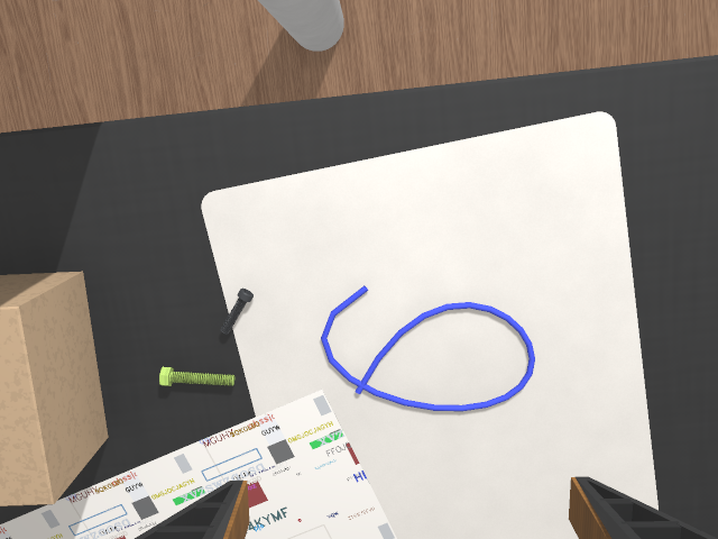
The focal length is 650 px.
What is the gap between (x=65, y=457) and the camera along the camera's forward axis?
30.6 centimetres

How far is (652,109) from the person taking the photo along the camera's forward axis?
31.1cm

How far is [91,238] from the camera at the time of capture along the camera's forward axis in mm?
329

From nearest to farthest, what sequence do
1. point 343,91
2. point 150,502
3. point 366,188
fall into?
point 366,188, point 150,502, point 343,91

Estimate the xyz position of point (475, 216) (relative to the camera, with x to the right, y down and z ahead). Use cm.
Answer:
(5.8, -2.7, 32.4)

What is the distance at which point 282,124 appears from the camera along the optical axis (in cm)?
31.5

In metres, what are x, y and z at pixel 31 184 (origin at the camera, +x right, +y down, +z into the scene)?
(-0.164, -0.042, 0.323)

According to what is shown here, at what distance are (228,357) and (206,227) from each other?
0.071 m

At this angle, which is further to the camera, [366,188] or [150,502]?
[150,502]

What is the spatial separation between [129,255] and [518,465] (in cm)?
23.7

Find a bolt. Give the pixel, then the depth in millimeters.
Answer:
(237,309), 330 millimeters

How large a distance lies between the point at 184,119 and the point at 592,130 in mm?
199

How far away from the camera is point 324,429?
1.153ft

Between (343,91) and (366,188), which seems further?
(343,91)

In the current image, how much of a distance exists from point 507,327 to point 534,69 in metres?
0.862

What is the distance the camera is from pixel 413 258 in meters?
0.329

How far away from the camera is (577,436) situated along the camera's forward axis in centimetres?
35.1

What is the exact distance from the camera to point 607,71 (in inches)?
12.10
